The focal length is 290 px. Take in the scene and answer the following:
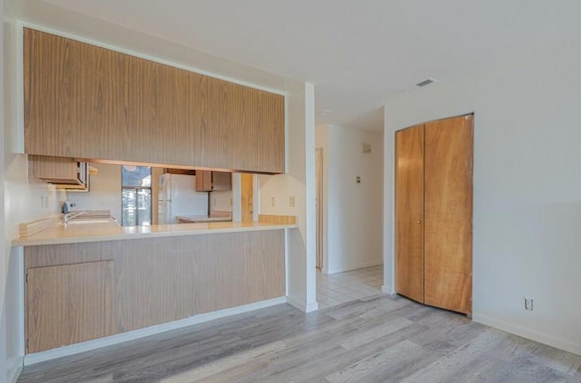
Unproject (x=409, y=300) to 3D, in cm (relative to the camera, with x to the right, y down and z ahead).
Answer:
(141, 130, 340)

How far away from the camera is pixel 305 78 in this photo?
3.00 m

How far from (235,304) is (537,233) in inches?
112

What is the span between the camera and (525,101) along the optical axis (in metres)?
2.52

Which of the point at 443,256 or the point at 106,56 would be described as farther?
the point at 443,256

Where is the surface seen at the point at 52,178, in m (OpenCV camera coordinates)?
(-2.06, -0.11, 2.50)

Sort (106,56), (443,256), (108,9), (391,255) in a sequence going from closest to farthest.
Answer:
(108,9) → (106,56) → (443,256) → (391,255)

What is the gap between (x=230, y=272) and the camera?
9.79 feet

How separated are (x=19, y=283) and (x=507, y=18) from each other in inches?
153

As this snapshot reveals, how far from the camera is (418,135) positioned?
331 centimetres

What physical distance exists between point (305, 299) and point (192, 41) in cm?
267

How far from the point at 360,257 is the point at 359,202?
98cm

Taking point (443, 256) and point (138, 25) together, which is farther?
point (443, 256)

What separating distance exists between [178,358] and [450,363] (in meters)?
2.01

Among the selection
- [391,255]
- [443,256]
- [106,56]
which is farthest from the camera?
[391,255]

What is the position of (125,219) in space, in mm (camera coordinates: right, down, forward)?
(-3881, 657, 6765)

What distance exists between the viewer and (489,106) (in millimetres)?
2747

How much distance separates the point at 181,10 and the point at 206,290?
237cm

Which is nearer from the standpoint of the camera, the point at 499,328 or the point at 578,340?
the point at 578,340

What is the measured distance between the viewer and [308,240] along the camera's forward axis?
3.16 metres

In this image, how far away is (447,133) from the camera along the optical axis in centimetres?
303

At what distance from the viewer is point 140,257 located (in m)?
2.52

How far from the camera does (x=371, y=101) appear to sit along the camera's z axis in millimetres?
3712
